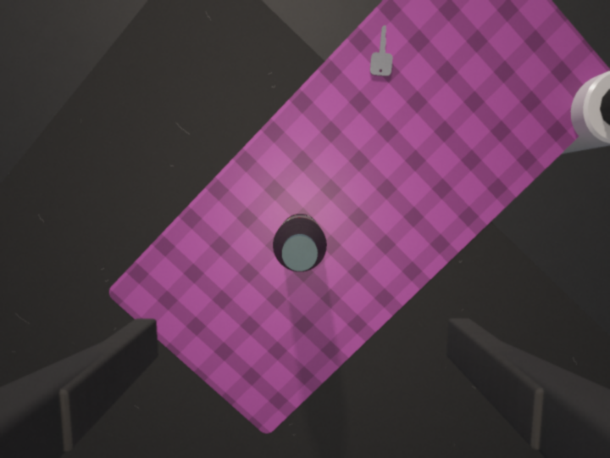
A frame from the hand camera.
fingers-to-bottle vertical offset, gripper frame:
up 0.4 inches
the key left or right of hand:
right
fingertip approach offset of the bottle:
5.8 inches
shift to point the jaws at point (157, 36):
left 7.1 inches and up 9.8 inches
lateral and vertical end effector move to point (62, 193):
left 12.3 inches and up 2.2 inches
